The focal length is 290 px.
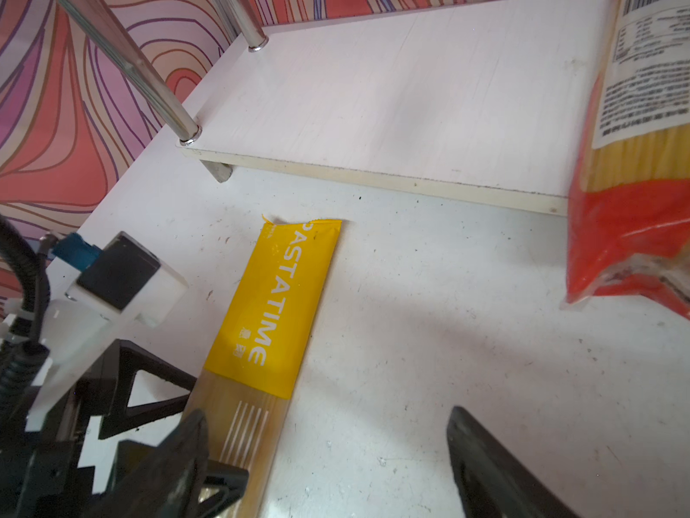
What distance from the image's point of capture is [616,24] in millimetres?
197

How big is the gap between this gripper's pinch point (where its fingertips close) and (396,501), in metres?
0.134

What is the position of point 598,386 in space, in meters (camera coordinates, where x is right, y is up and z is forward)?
(0.150, -0.071, 0.185)

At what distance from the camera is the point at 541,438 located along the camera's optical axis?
0.593 feet

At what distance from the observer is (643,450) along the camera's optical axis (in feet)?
0.554

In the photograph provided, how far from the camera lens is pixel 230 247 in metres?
0.320

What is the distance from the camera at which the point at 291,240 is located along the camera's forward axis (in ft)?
0.906

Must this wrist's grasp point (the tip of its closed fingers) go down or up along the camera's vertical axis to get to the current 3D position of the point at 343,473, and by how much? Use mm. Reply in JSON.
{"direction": "down", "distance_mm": 86}

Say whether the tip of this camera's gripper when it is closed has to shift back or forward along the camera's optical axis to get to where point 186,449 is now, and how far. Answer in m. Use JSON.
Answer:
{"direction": "back", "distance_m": 0.017}

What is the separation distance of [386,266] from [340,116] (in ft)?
0.443

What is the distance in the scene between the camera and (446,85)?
0.797 feet

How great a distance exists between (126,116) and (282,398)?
57.4 cm

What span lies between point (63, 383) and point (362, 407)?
6.99 inches

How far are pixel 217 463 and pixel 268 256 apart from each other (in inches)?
6.32

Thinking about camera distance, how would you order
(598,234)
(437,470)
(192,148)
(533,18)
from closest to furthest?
(598,234)
(437,470)
(533,18)
(192,148)

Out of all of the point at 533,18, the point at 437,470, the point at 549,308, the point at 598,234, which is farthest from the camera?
the point at 533,18

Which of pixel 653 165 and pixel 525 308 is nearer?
pixel 653 165

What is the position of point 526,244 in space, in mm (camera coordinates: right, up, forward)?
(139, 11, 235)

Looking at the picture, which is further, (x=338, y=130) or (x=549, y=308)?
(x=338, y=130)

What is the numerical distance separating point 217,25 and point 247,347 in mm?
685

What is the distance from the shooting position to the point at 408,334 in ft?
0.744

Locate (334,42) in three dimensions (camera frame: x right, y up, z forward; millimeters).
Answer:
(-13, 229, 326)

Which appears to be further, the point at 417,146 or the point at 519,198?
the point at 417,146

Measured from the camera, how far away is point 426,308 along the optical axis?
0.233m

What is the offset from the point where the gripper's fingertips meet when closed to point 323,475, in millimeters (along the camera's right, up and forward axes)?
(-7, -90, 105)

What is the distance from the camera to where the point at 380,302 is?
0.244m

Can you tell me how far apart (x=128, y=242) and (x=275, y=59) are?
0.301m
